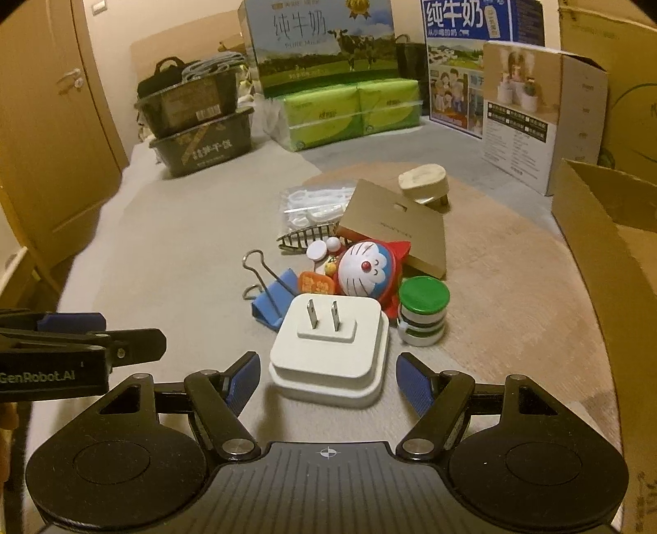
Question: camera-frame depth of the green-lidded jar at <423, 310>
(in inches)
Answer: ~6.4 in

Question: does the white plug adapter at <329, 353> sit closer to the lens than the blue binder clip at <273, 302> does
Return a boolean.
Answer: True

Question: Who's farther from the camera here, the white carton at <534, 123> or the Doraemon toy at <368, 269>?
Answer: The white carton

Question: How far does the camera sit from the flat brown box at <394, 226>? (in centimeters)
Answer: ~23.2 cm

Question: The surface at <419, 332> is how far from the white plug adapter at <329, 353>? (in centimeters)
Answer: ~5.6 cm

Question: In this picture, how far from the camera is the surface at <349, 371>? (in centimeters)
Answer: ~14.6 cm

